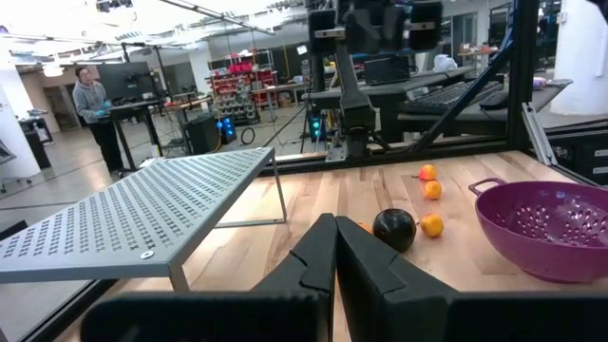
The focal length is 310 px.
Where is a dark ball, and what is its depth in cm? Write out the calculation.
Position in the image: (393, 229)
Edges: (377, 215), (413, 239)
Apparent size = √((413 − 377)² + (239 − 215)²) = 43 px
True size ≈ 5.6 cm
Depth = focal length × true size ÷ apparent size = 310 × 5.6 ÷ 43 = 40.4 cm
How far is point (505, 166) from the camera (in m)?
0.589
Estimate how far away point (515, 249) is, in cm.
30.5
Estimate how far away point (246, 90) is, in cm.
435.0
